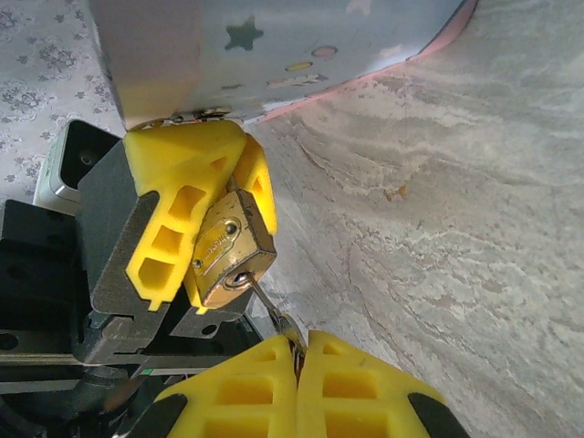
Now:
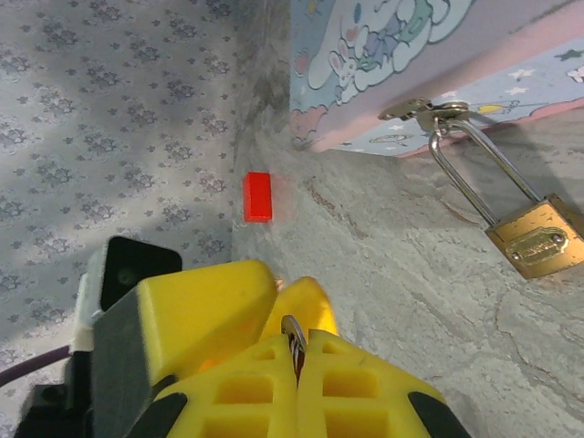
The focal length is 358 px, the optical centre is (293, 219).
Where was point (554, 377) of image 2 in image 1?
[389, 333]
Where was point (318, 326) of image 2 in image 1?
moved
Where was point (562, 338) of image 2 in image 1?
[390, 297]
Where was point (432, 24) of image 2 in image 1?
out of view
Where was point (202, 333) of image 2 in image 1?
moved
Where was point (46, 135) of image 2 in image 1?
out of view
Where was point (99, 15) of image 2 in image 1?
out of view
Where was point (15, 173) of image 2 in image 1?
out of view
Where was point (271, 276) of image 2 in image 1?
moved
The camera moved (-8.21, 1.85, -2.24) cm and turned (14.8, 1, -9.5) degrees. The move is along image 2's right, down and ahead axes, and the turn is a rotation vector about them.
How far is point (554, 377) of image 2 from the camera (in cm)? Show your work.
Same point in image 1: (389, 333)
Lens distortion: small
Corrected for the turn = (389, 333) rotated by (-14.8, -1, 9.5) degrees = (364, 462)
Disparity in x = 364 − 554 = -190 px
Pixels from centre = 364 − 293 = 71 px
Depth = (focal length × move right − pixels from centre × move ahead) ÷ disparity = (358 × (-8.21) − 71 × (-2.24)) ÷ (-190) = (-2939.18 − (-159.04)) ÷ (-190) = -2780.14 ÷ (-190) = 14.6 cm
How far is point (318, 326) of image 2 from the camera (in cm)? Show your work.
Same point in image 1: it moved, so can't triangulate
Depth ≈ 11.7 cm
